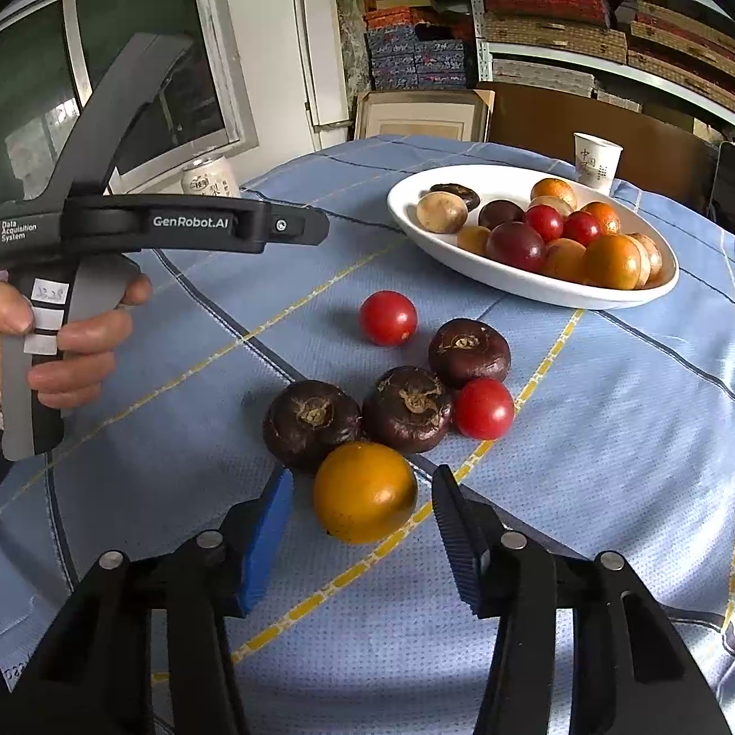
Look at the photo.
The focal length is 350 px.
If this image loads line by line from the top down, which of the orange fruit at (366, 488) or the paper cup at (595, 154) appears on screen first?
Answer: the paper cup
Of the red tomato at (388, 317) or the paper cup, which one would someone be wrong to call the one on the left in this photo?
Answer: the paper cup
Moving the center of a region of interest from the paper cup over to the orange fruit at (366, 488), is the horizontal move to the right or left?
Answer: left
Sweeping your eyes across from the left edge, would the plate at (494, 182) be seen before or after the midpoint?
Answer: after
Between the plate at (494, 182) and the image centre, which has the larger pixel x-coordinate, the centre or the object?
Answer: the object
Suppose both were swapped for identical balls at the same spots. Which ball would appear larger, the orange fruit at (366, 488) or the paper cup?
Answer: the orange fruit
